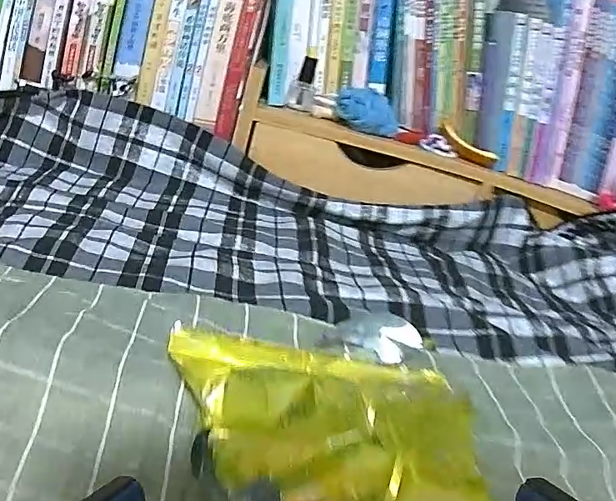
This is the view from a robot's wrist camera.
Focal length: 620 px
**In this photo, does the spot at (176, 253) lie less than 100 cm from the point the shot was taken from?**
yes

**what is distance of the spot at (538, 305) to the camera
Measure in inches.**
20.9 in

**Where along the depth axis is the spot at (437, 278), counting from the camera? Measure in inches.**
20.1 in

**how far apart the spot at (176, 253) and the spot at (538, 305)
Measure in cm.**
31.8 cm

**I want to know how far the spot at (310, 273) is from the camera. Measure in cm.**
44.6 cm

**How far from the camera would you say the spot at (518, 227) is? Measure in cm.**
61.5 cm

